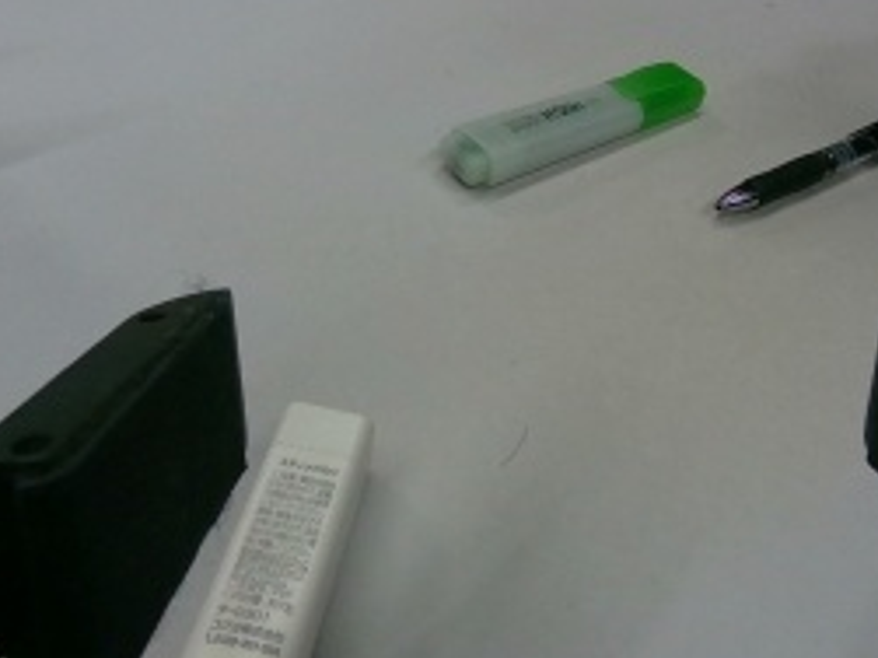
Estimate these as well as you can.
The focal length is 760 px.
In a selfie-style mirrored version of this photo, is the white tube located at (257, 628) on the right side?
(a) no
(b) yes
b

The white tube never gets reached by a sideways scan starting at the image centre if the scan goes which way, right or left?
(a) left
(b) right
b

